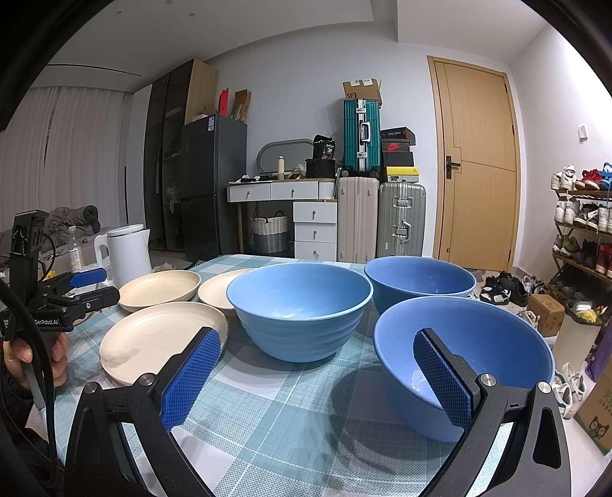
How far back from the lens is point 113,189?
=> ~2.59 meters
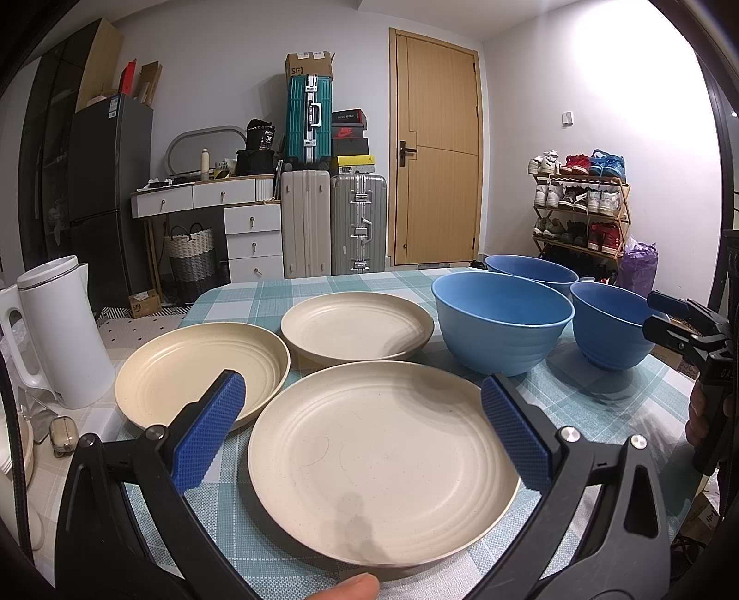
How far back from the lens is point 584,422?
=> ~0.23 meters
